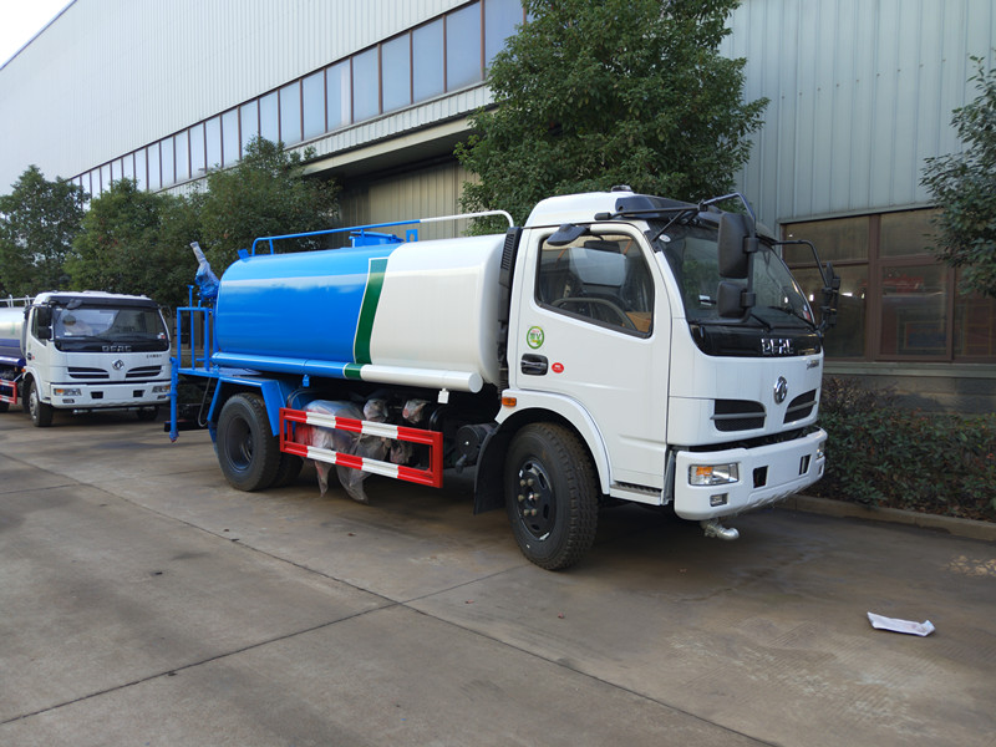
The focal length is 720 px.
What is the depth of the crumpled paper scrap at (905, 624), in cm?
388.0
